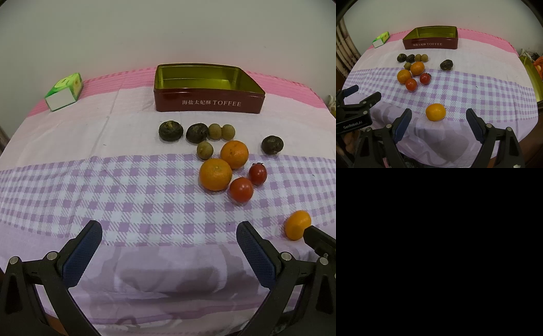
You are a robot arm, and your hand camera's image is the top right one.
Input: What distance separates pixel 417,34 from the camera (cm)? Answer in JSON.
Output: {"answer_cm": 40.7}
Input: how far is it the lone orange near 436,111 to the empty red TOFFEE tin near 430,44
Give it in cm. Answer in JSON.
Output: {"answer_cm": 25.5}
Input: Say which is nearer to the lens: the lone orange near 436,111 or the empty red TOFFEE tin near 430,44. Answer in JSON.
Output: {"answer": "lone orange"}
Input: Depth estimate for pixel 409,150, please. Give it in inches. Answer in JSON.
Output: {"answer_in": 5.0}
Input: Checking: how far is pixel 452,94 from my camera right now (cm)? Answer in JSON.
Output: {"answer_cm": 20.0}
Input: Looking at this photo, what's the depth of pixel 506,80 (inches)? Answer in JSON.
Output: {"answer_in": 8.6}
